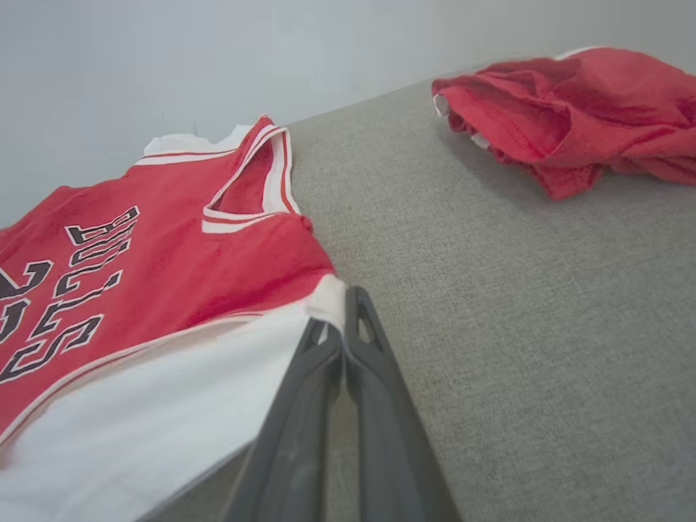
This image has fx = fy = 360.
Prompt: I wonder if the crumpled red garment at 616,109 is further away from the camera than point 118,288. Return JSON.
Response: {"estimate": false}

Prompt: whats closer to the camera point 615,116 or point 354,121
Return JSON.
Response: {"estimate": "point 615,116"}

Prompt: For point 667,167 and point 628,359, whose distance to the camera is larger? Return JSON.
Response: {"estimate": "point 667,167"}

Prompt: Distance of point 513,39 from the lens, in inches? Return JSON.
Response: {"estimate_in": 23}

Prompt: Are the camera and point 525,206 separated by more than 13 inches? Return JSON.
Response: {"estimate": false}

